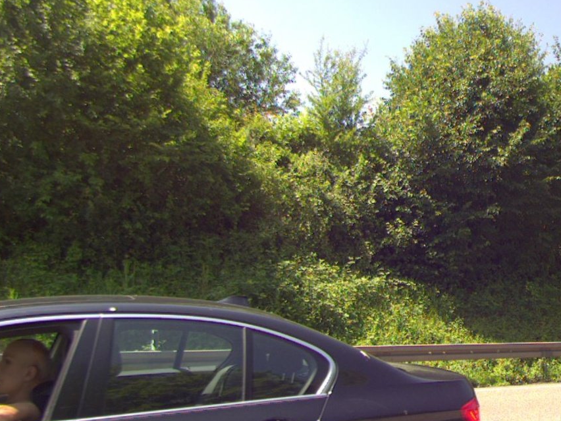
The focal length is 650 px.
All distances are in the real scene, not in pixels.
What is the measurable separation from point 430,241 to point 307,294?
13.5 feet

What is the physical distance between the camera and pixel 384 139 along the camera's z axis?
56.0 feet

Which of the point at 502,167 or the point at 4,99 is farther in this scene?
the point at 502,167

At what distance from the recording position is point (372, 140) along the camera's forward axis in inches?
708

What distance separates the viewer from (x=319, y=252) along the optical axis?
1634 cm

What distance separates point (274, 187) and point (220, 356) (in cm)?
1212

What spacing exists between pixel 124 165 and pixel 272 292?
3936 mm

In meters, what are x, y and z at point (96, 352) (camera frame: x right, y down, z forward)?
(-0.73, 0.56, 2.77)

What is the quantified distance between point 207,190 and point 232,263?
5.53 ft

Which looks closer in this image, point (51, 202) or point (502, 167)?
point (51, 202)

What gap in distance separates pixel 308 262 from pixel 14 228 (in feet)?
20.0

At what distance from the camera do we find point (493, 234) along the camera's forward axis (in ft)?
57.6

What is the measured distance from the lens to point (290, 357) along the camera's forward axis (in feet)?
10.6

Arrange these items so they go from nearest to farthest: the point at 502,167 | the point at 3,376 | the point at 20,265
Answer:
the point at 3,376
the point at 20,265
the point at 502,167

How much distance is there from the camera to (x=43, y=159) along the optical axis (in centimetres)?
1413

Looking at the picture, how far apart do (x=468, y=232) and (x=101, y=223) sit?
8942 millimetres

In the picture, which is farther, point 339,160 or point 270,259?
point 339,160

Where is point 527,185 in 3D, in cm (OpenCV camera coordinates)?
(634, -69, 1612)

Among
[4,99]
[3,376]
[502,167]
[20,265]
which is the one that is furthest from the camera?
[502,167]

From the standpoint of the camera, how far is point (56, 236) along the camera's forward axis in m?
14.0

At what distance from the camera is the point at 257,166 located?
1553 centimetres

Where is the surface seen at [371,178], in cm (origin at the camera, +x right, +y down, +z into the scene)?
(232, -80, 1657)

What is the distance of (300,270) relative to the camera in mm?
14371
